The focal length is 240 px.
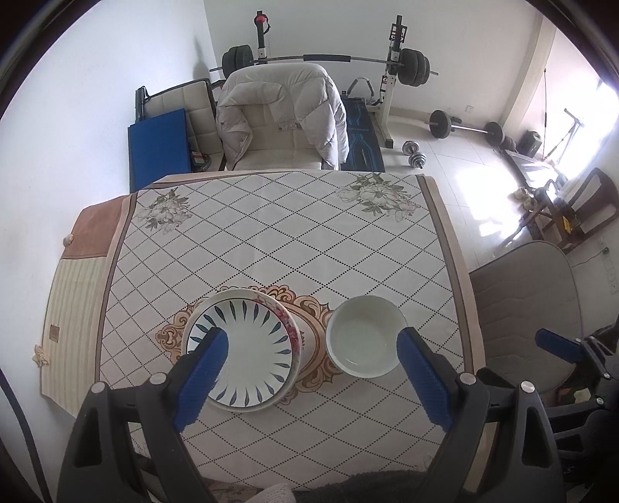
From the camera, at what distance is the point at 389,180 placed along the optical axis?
552 mm

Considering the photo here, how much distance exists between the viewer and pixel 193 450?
29.5cm

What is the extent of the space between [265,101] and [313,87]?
0.21 meters

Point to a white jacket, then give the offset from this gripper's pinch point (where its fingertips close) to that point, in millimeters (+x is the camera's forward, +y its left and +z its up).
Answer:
(282, 112), offset (741, 124, 688)

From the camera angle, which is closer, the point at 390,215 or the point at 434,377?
the point at 434,377

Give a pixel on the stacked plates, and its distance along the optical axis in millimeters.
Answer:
(247, 348), 369 millimeters

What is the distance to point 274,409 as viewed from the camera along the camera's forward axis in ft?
1.12

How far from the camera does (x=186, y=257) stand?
468 mm

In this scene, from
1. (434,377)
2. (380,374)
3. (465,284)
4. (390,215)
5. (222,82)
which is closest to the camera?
(434,377)

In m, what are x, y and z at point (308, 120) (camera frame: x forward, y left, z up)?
(0.880, 0.014, 0.606)

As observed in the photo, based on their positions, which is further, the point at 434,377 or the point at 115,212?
the point at 115,212

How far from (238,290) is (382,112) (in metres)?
2.02

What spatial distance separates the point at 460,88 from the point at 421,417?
8.835 feet

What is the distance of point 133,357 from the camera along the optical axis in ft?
1.21

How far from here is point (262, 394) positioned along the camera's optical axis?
0.32 meters

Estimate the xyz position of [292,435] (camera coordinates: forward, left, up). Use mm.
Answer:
(320, 32, -287)

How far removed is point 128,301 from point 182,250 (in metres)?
0.18

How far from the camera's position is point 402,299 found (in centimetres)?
42.2

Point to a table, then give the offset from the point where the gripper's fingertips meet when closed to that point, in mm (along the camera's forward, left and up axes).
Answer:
(271,216), offset (377, 87, 138)

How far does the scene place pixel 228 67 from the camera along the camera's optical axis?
1157mm
